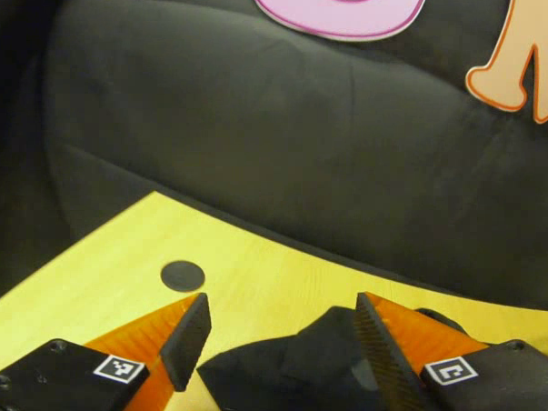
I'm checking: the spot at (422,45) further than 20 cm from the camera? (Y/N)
Y
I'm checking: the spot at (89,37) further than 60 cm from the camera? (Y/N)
N
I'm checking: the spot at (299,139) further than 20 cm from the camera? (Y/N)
Y
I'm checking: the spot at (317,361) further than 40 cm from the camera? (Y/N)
N
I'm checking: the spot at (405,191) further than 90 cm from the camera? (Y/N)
N
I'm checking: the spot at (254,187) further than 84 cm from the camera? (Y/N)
N
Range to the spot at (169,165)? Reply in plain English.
I'd say 45.5 cm.
